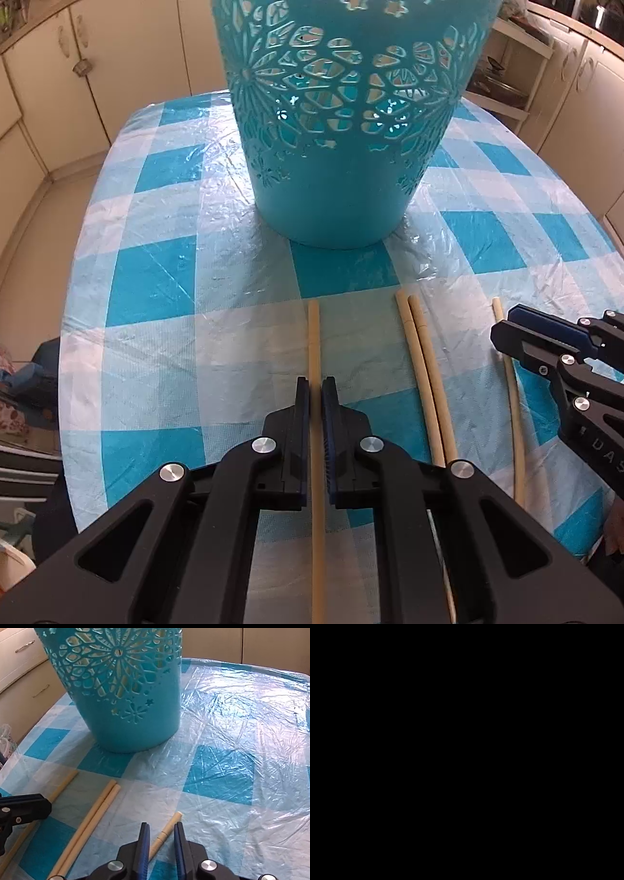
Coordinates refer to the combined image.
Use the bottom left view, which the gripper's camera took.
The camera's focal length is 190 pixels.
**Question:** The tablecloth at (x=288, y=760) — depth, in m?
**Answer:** 0.149 metres

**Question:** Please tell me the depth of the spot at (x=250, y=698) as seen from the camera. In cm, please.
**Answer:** 22.7 centimetres

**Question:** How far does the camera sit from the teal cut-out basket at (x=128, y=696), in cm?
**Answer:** 14.2 centimetres

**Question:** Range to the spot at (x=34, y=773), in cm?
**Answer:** 19.3 centimetres

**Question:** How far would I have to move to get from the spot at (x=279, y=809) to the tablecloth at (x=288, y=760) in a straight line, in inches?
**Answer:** 2.2 inches

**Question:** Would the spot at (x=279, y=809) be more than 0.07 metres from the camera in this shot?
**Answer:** yes

